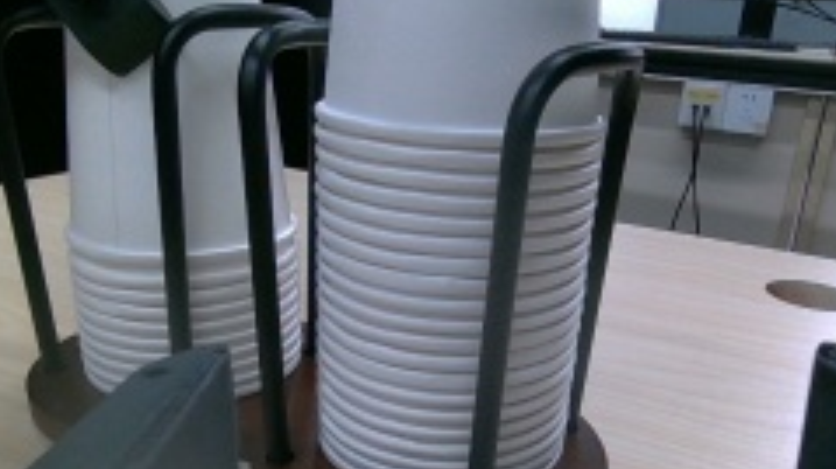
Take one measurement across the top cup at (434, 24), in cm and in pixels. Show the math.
True size ~ 6.1 cm
Opposite edges: (334, 24), (596, 24)
Apparent size = 596 - 334 = 262 px
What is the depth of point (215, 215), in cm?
23.0
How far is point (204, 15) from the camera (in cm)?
19.9
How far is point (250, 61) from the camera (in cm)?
17.9
